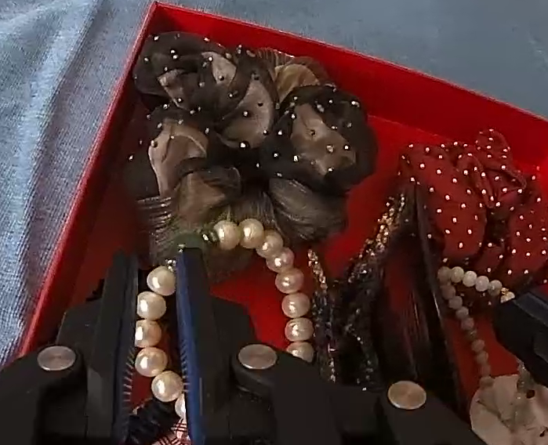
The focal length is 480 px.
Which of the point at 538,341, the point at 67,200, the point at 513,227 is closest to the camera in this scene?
the point at 538,341

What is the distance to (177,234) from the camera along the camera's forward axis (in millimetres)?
147

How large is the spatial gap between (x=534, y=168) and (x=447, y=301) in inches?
5.00

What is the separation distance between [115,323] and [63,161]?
4.30 inches

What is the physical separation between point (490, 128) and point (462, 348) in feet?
0.37

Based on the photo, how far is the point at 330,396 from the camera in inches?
3.23

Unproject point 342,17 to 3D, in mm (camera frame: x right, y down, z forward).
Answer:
(45, -120, 270)

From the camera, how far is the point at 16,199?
0.542ft

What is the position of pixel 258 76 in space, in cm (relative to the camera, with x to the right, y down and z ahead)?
(-0.4, -4.8, 15.4)

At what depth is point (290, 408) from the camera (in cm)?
7.4

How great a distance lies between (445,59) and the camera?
28.1cm

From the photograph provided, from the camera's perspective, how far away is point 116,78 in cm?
20.2

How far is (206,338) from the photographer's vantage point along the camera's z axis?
9.0cm

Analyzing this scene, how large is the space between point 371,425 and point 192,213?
0.297ft

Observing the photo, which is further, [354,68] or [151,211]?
[354,68]

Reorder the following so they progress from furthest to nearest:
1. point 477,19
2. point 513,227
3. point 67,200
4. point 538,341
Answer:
point 477,19 > point 513,227 > point 67,200 > point 538,341

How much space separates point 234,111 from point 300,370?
0.304ft

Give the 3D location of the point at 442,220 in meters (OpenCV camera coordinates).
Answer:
(0.068, 0.001, 0.185)

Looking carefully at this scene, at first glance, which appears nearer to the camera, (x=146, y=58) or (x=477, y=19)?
(x=146, y=58)

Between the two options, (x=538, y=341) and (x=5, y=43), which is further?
(x=5, y=43)

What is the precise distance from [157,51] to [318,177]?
2.77 inches

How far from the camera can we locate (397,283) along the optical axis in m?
0.19

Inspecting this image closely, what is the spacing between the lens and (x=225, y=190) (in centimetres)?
15.3
